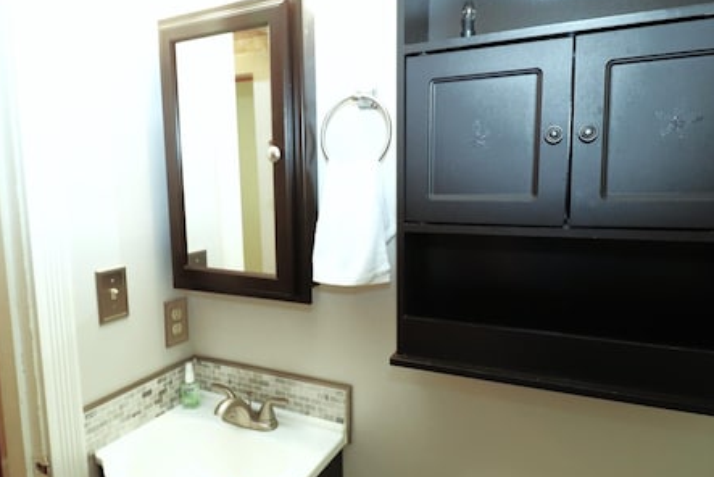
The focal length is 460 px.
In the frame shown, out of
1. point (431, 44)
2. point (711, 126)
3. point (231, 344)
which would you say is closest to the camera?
point (711, 126)

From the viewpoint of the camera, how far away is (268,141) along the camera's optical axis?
1154 millimetres

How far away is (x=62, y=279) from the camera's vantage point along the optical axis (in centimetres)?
102

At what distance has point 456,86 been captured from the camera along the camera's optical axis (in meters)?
0.91

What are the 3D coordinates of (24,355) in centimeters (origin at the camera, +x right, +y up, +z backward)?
(-78, -27, -102)

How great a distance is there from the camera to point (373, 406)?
4.00 feet

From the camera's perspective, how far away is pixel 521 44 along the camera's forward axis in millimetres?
847

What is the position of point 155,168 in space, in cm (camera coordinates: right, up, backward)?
(-58, 20, -129)

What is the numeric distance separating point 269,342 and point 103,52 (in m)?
0.89

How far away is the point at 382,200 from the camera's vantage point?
1.07 m

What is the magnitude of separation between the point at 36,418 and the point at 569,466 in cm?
125

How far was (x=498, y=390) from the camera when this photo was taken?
1093 mm

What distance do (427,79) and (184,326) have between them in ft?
3.36

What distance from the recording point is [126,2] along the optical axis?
118cm

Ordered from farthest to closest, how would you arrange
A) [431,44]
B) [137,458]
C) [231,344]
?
[231,344] > [137,458] > [431,44]

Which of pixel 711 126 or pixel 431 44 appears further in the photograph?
pixel 431 44

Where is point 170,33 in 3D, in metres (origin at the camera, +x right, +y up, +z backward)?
(-0.50, 0.54, -1.19)

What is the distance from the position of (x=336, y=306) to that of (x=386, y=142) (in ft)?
1.47

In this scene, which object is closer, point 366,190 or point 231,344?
point 366,190

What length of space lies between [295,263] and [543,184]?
0.60 metres

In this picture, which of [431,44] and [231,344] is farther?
[231,344]

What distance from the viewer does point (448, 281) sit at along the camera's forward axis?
108cm

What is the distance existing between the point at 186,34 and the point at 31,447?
110cm
